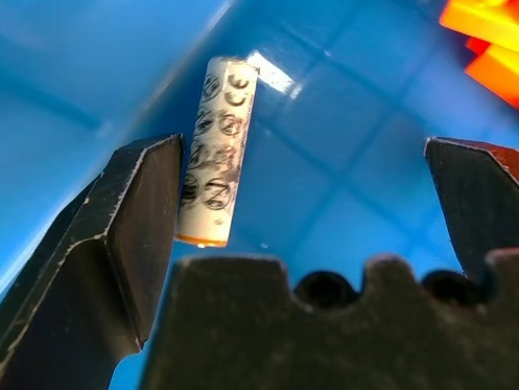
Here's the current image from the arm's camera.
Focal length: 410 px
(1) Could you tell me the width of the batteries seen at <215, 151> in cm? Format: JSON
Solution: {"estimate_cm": 1.4}
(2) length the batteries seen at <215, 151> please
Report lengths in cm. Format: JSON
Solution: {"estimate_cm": 4.9}
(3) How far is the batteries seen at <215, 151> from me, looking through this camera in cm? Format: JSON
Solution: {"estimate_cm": 10.4}
